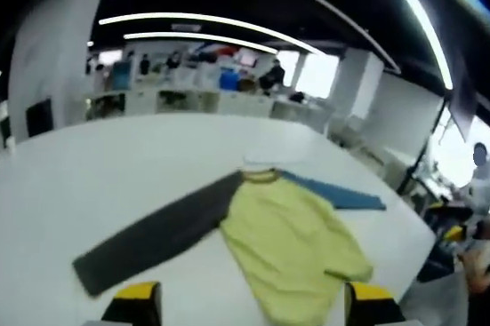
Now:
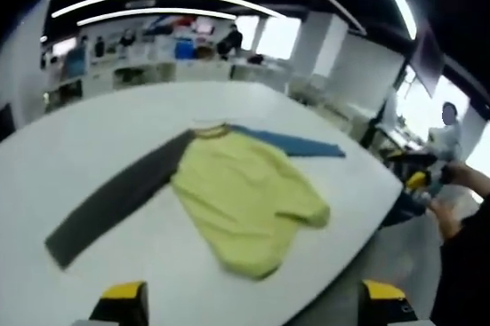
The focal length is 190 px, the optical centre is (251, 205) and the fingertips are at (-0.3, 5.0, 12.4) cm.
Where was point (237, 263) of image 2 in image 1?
[282, 320]
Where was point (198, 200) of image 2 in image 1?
[247, 250]
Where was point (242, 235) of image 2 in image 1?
[289, 292]
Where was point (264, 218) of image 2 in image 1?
[311, 274]
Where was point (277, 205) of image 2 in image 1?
[324, 262]
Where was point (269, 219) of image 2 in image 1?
[315, 277]
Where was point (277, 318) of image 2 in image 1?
out of view
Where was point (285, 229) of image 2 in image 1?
[330, 288]
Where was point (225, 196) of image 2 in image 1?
[274, 249]
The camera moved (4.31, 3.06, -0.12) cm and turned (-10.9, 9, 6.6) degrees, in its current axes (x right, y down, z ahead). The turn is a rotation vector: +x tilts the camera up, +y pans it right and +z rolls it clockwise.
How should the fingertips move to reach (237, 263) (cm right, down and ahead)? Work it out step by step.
Match in image 1: (282, 320)
Lens distortion: too large to triangulate
Estimated depth: about 27.8 cm
Right of the camera: about -2.1 cm
Down from the camera: about 8.8 cm
From the fingertips = (right, down, depth) - fingertips = (-2.1, 8.8, 27.8) - (-0.3, 5.0, 12.4) = (-1.8, 3.8, 15.4) cm
Between the fingers? no
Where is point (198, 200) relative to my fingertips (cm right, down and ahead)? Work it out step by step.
Match in image 1: (247, 250)
Lens distortion: too large to triangulate
Estimated depth: about 33.9 cm
Right of the camera: about -9.7 cm
Down from the camera: about -0.9 cm
From the fingertips = (right, down, depth) - fingertips = (-9.7, -0.9, 33.9) - (-0.3, 5.0, 12.4) = (-9.4, -5.9, 21.5) cm
Between the fingers? no
